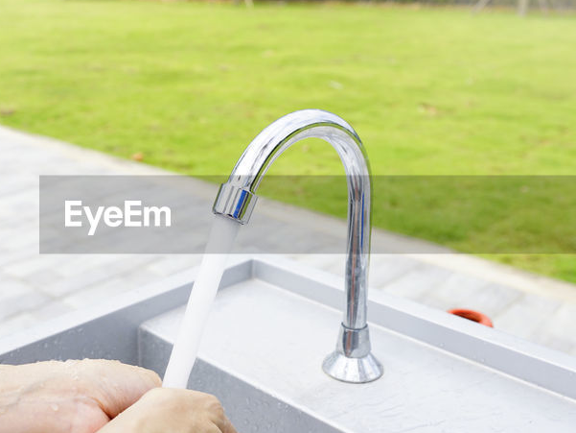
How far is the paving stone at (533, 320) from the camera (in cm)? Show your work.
Edge pixels: (496, 328), (563, 304)
Physical size: about 28.8 cm
Size in the image = sqrt((563 - 496)^2 + (328 - 304)^2) = 71 px
Focal length: about 700 px
Depth = focal length * physical size / size in the image = 700 * 28.8 / 71 = 283.9 cm
